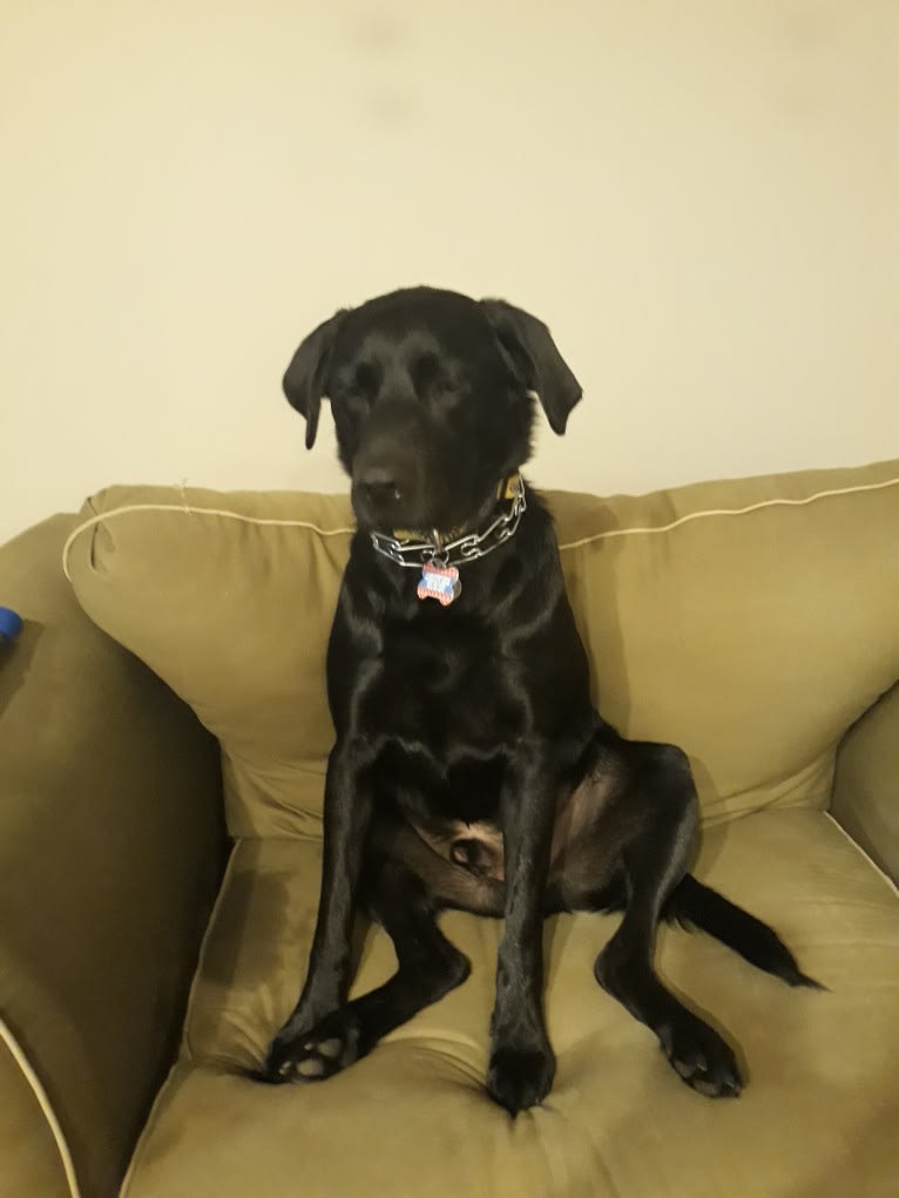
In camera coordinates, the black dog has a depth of 115 centimeters.
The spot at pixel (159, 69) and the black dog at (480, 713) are 76 centimeters apart.
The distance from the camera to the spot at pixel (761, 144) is 148 centimeters.
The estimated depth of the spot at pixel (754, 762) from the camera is 132 centimeters.
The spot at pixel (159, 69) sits 137 centimeters from the camera.
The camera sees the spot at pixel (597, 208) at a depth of 148 centimeters.
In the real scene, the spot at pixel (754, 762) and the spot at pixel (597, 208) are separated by 63 centimeters, point to point.
